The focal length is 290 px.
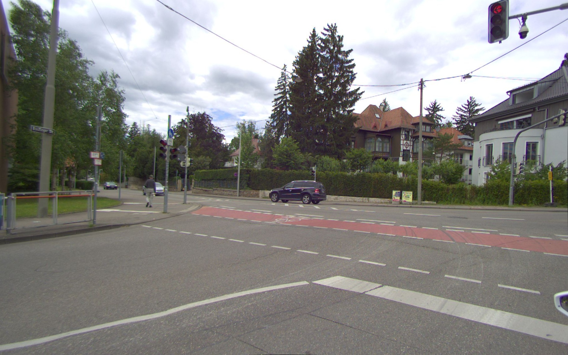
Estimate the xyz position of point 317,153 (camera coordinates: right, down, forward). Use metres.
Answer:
(4.55, -3.65, 41.80)

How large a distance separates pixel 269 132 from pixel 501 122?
44.5 metres

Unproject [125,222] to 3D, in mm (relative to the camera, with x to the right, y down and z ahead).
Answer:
(-5456, 1386, 9920)

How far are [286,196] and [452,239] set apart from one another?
17857 millimetres

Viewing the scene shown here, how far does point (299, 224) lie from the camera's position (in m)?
9.61

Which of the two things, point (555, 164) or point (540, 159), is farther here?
point (540, 159)

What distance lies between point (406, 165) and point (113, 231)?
118ft

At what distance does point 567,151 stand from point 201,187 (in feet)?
135

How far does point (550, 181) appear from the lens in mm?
22681

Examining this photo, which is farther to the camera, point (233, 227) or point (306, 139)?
point (306, 139)

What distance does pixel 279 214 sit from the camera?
12.5 meters

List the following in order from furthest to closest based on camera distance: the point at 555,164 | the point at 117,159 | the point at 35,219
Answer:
the point at 555,164, the point at 117,159, the point at 35,219

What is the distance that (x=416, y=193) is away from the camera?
24270 millimetres

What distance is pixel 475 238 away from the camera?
746 centimetres

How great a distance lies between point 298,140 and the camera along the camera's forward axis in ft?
139

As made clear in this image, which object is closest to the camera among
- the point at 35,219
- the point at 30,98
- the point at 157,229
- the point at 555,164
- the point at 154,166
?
the point at 157,229

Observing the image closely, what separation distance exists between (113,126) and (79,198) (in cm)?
565

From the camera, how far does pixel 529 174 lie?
92.8 ft

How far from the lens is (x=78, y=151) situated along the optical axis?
65.9 ft

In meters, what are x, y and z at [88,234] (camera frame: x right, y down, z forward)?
(-5.36, 1.43, 7.89)

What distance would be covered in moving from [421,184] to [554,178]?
9499mm

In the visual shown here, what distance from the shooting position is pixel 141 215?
11.2 metres

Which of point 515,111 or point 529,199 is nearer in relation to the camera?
point 529,199
